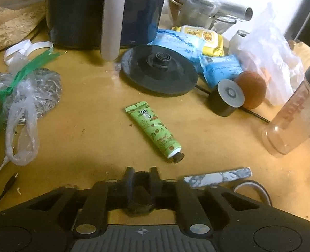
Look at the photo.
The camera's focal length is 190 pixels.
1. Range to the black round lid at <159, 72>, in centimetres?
Approx. 30.5 cm
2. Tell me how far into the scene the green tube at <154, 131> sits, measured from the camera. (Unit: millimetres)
Approx. 235 mm
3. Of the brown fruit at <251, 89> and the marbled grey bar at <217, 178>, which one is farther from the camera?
The brown fruit
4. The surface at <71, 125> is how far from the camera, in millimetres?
Approx. 231 mm
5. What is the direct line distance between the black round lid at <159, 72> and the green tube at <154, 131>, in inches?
Approx. 4.6 in
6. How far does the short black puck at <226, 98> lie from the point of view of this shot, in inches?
Approx. 11.2 in
